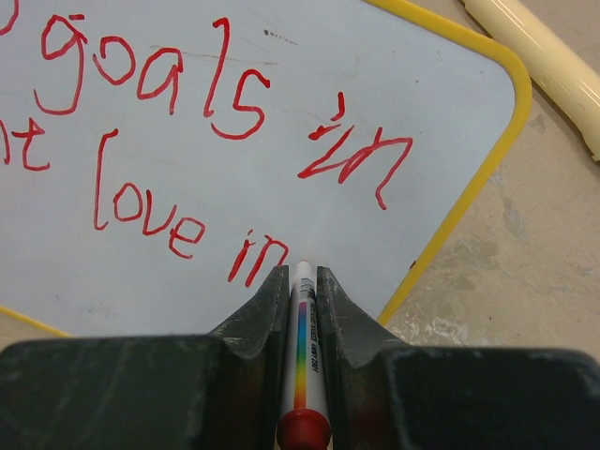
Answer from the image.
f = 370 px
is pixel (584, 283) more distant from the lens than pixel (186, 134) Yes
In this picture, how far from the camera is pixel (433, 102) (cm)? 14.7 cm
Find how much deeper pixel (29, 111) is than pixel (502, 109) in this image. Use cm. 3.9 cm
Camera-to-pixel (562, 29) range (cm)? 35.0 cm
